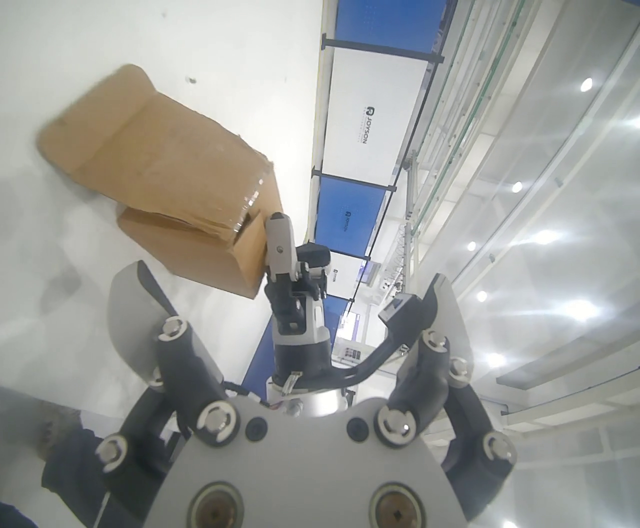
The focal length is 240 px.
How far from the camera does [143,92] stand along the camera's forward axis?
13.0 cm

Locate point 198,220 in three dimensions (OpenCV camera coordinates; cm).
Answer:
(-6.0, -2.3, 12.8)

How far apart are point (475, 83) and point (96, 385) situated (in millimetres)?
6116

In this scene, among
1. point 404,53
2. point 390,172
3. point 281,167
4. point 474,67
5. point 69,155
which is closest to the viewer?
point 69,155

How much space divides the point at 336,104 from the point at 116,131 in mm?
3184

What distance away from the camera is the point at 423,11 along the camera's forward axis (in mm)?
1945

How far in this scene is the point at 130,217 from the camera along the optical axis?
146 millimetres

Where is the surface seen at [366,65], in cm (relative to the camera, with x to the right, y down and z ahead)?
(56.8, -204.0, 237.2)

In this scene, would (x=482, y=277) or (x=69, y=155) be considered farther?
(x=482, y=277)

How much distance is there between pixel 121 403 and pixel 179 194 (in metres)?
0.186

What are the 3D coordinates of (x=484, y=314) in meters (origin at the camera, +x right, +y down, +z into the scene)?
(3.666, 1.067, 4.941)

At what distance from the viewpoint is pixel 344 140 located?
2.972 metres

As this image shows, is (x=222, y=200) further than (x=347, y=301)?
No

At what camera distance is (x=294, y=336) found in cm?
21.0

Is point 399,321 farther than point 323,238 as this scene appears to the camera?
No

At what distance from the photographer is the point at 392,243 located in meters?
6.241

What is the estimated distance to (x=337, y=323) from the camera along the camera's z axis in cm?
71.4

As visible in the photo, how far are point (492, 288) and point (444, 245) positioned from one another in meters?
1.486

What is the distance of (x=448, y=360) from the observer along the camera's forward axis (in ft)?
0.264

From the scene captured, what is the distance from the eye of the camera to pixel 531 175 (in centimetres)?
375.7

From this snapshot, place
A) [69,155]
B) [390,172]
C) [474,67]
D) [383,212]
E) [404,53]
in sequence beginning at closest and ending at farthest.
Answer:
[69,155]
[404,53]
[390,172]
[383,212]
[474,67]

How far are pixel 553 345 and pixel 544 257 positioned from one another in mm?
1439

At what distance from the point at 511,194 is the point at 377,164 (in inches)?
117.80
